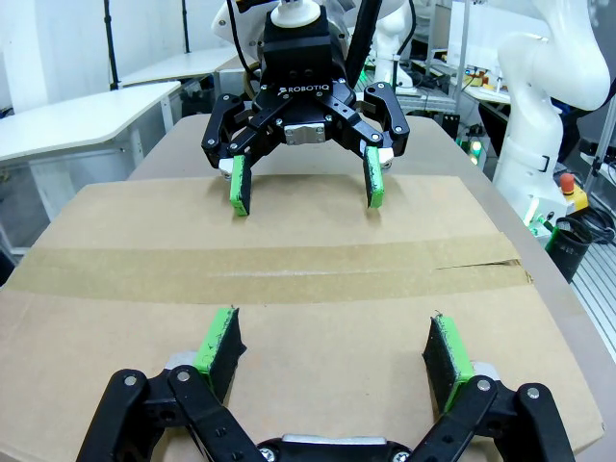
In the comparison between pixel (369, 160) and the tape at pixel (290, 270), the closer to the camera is the tape at pixel (290, 270).
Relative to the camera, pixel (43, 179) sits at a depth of 124.9cm.
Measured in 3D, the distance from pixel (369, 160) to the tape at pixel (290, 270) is 9.5cm.
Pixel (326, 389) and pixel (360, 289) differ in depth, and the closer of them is pixel (326, 389).
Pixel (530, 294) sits 17.7cm from the camera.
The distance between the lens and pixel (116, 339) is 14.8cm.
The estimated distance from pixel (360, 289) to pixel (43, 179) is 164.7cm.
